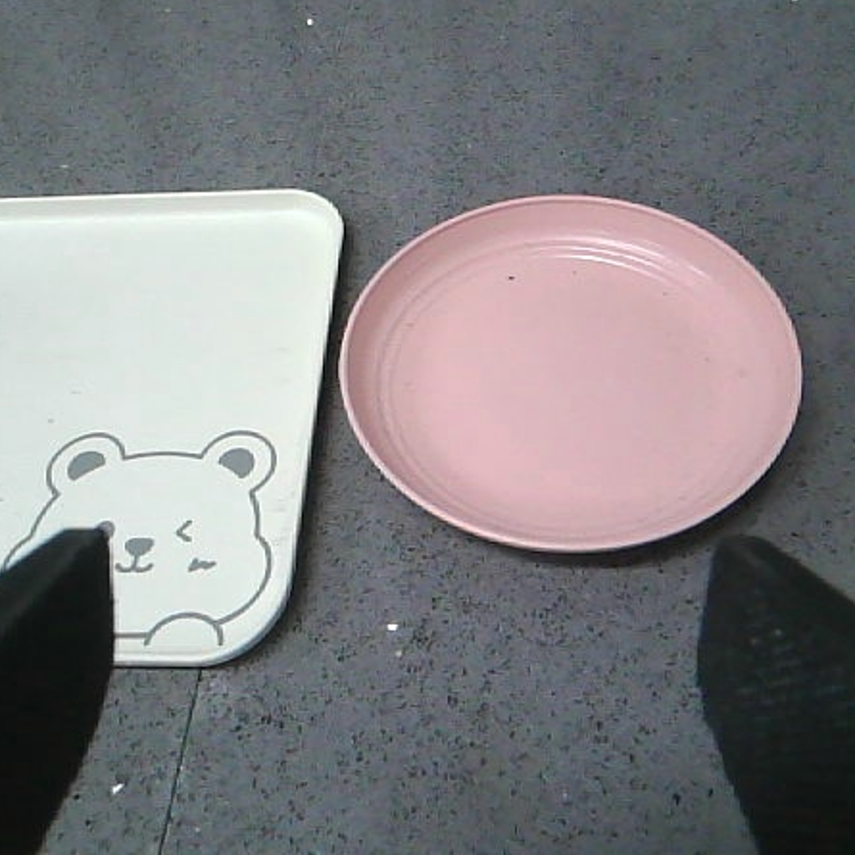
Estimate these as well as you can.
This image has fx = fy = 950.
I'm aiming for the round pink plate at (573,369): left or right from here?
Right, judging by the image.
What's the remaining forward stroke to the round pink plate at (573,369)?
Still 312 mm.
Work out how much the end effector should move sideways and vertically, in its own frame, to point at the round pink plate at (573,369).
Go 77 mm right and 91 mm down.
